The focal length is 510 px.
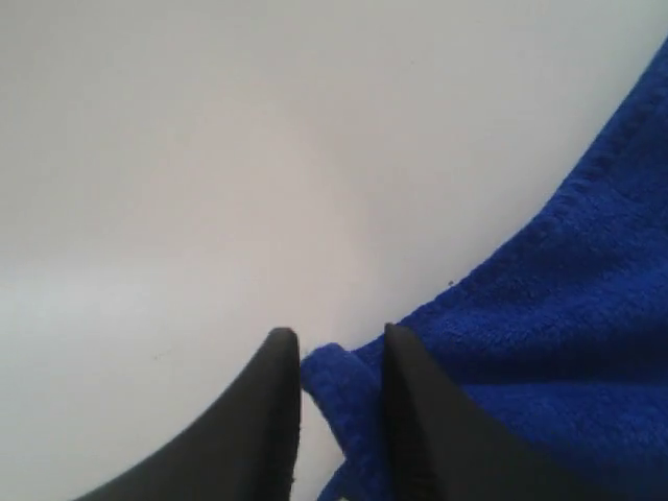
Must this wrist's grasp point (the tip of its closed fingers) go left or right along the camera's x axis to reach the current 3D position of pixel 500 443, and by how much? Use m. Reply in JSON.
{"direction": "right", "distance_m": 0.022}

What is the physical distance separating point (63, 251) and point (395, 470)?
18.0 centimetres

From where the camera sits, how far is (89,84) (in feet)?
0.735

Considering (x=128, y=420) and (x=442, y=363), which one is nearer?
(x=442, y=363)

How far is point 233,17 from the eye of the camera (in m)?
0.198

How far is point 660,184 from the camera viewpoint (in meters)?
0.135

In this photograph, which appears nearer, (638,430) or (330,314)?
(638,430)

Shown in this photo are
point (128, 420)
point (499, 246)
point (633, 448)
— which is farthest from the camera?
point (128, 420)

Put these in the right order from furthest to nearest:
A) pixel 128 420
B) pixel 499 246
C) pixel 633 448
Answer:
pixel 128 420 → pixel 499 246 → pixel 633 448

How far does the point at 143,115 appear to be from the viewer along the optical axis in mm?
212

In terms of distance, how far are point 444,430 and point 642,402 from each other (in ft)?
0.248

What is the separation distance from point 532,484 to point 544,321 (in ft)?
0.261

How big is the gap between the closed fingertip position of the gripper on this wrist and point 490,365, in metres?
0.045

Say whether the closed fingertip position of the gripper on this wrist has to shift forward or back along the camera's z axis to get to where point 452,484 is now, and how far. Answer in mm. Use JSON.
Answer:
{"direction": "back", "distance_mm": 58}

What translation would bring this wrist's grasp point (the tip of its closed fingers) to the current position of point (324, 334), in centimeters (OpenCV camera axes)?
(-0.4, 0.5, 5.5)

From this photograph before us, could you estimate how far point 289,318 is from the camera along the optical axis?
0.180 m

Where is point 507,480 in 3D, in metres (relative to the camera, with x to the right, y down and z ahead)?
(0.021, 0.030, 0.062)

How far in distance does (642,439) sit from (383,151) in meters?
0.106

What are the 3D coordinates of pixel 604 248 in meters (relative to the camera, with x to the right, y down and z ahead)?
(0.070, 0.005, 0.134)

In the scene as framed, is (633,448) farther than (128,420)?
No

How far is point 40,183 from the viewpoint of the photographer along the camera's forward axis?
0.760 feet

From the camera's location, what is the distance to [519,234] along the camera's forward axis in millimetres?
144

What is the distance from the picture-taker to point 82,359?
215 millimetres

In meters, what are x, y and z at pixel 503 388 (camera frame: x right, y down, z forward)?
(0.045, 0.043, 0.136)

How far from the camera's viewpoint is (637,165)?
0.452ft

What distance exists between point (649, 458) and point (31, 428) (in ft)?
0.751

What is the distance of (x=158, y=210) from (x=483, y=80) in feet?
0.429
